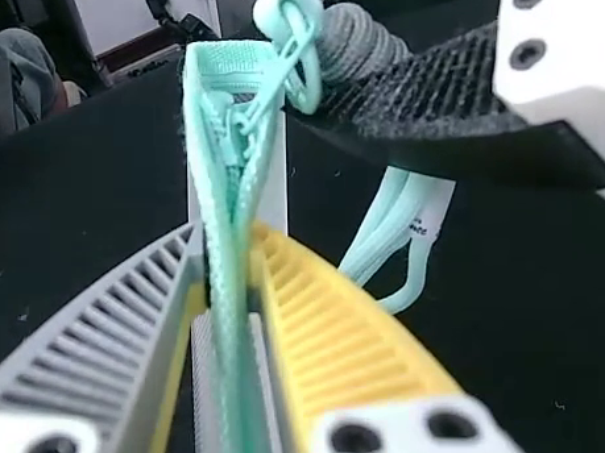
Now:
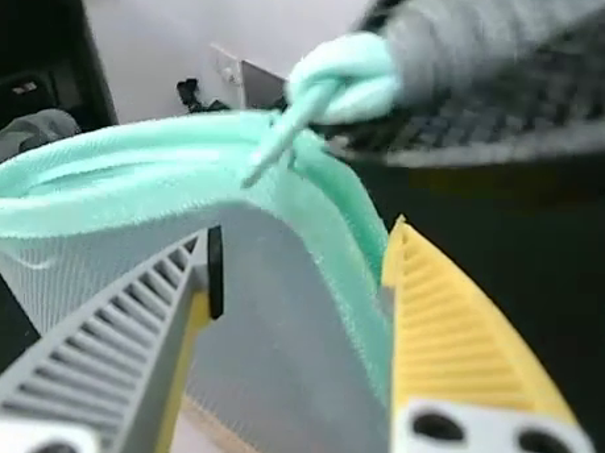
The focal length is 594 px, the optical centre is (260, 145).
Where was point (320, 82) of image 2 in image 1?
moved
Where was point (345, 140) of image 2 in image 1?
moved
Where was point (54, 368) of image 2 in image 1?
on the gripper
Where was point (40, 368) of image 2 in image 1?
on the gripper
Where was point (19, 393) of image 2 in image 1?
on the gripper
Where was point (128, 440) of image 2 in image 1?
on the gripper
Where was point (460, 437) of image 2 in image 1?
on the gripper
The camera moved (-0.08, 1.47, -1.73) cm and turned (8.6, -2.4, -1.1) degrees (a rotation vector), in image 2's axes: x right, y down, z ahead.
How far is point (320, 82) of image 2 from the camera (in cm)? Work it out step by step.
Match in image 1: it moved, so can't triangulate
Estimated depth ≈ 10.5 cm
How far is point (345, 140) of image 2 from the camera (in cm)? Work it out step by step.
Match in image 1: it moved, so can't triangulate
Estimated depth ≈ 11.2 cm
